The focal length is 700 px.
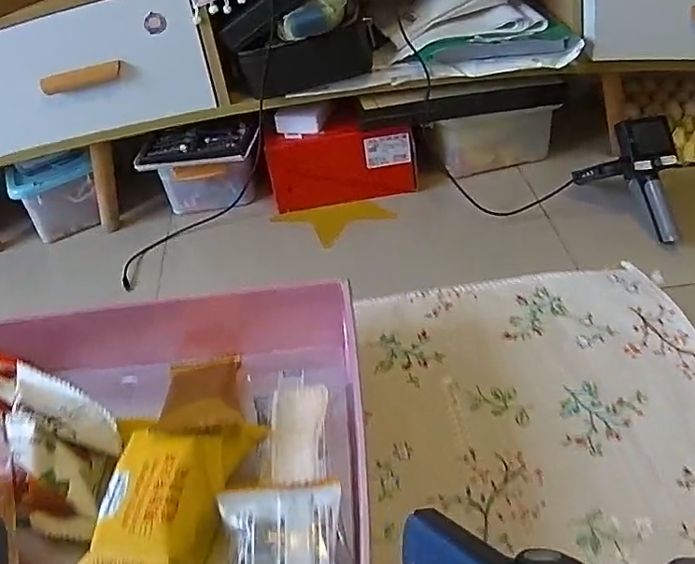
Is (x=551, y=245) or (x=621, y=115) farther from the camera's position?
(x=621, y=115)

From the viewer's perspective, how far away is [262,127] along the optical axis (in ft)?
3.527

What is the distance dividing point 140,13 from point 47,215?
1.333ft

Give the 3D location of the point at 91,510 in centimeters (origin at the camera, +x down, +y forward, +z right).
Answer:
(10.2, 28.4, -11.3)

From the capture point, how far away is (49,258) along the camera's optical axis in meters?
1.084

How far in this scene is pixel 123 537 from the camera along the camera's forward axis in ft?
0.813

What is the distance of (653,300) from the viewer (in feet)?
1.309

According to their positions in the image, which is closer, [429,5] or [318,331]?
[318,331]

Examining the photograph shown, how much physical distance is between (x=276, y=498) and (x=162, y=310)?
0.145 metres

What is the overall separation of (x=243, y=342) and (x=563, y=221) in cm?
75.0

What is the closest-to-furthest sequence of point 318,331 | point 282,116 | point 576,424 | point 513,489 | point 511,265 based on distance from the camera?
point 513,489 → point 576,424 → point 318,331 → point 511,265 → point 282,116

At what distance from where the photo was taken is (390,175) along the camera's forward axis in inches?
42.67

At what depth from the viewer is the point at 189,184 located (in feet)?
3.566

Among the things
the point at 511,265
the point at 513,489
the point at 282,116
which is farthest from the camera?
the point at 282,116

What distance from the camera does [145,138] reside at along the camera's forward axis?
1071 millimetres

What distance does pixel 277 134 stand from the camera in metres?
1.055

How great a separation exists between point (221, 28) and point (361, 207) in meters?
0.348

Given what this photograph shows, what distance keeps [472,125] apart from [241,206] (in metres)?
0.397

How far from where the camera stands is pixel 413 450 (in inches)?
12.96

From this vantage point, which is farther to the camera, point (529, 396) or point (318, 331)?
point (318, 331)

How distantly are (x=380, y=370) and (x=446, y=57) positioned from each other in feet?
2.294

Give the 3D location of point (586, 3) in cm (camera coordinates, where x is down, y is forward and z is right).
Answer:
(-40.8, 92.5, 36.4)

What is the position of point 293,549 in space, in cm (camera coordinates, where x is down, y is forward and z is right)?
(10.2, 25.3, -1.8)
